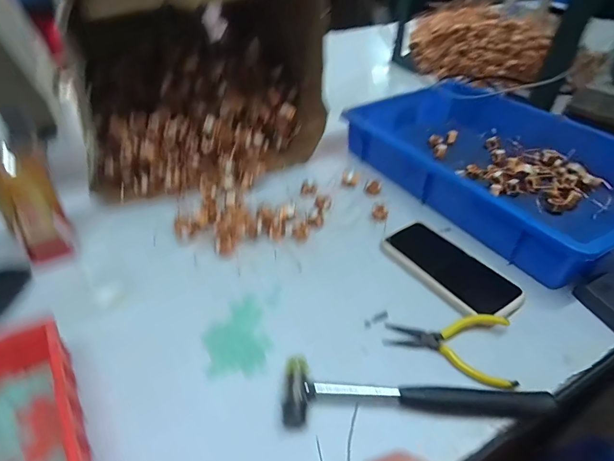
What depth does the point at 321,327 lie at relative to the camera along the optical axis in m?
0.425

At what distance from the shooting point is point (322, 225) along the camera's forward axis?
54.7cm

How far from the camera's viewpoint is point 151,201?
580 mm

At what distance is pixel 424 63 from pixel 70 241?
908 millimetres

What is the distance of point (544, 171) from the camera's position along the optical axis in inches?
25.04

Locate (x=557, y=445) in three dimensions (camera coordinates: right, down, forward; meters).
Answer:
(0.571, 0.492, 0.897)

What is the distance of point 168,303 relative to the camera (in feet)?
1.441

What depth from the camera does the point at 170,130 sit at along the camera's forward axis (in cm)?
57.9

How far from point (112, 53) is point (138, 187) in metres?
0.241

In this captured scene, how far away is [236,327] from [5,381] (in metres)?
0.224

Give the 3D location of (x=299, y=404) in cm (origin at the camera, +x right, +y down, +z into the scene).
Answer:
(-0.7, 15.5, 33.7)

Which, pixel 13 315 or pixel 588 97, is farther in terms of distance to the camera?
pixel 588 97

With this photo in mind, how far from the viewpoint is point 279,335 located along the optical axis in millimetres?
416

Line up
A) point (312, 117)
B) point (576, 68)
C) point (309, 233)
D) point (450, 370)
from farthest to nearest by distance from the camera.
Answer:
point (576, 68), point (312, 117), point (309, 233), point (450, 370)

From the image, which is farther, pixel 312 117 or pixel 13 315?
pixel 312 117

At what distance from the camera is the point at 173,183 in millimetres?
587

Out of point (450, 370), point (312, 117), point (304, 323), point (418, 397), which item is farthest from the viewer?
point (312, 117)

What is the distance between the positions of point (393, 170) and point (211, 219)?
1.002 ft

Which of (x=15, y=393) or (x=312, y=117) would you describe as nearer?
(x=15, y=393)

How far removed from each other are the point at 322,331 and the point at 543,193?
0.410m

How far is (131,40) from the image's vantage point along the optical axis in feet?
2.088

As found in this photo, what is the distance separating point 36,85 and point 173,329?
589 millimetres

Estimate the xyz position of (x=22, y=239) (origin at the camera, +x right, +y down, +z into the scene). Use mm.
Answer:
(-352, 11, 450)
